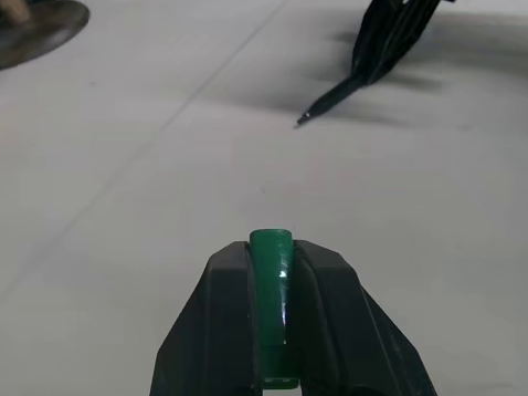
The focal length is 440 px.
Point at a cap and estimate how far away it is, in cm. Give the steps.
Position in the image: (272, 275)
Edge pixels: (270, 229), (275, 388)
Span in the image = √((275 - 270)² + (388 - 229)²) = 159 px
Real span ≈ 3.2 cm
Depth = focal length · real span / span in the image = 440 · 3.2 / 159 = 8.9 cm
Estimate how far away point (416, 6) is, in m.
0.272
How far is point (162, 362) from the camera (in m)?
0.068
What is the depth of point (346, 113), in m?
0.293
